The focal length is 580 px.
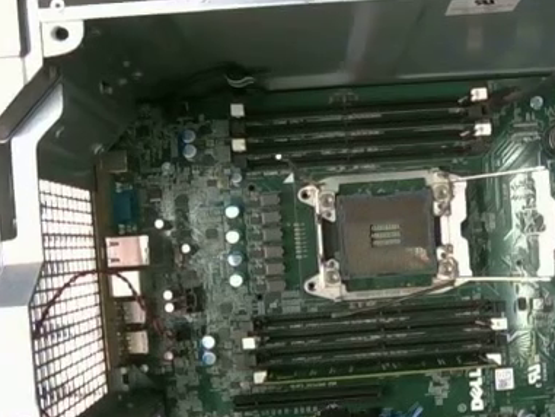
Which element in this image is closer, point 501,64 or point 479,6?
point 479,6

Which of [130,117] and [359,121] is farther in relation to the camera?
[359,121]

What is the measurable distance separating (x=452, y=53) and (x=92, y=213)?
21.1 cm

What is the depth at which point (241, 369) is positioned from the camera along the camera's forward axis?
0.343m

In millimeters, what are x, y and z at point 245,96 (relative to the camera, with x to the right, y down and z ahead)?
(-18, -65, 347)

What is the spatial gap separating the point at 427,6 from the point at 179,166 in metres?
0.176

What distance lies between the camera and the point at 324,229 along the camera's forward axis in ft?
1.134

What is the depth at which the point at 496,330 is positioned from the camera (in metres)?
0.332

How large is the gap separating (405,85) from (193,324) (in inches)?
7.60

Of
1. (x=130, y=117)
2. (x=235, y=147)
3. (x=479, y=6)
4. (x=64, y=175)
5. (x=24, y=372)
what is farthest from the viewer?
(x=235, y=147)

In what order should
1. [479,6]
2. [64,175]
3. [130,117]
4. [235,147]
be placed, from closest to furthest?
[479,6]
[64,175]
[130,117]
[235,147]

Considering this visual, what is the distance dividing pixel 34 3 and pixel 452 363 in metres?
0.278

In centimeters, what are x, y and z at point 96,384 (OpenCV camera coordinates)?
(-9.3, 9.1, 29.7)

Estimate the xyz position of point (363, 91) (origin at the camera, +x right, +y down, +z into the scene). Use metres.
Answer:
(0.052, -0.070, 0.351)

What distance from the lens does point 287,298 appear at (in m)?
0.346

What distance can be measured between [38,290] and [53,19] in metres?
0.103

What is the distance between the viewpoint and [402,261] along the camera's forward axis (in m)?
0.341

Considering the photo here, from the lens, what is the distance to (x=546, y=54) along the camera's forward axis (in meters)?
0.308

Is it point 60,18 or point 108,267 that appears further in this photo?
point 108,267

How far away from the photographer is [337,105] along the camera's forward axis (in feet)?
1.152

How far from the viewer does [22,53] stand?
21.1 centimetres

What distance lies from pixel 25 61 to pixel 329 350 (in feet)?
0.732

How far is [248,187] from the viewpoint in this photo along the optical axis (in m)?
0.350
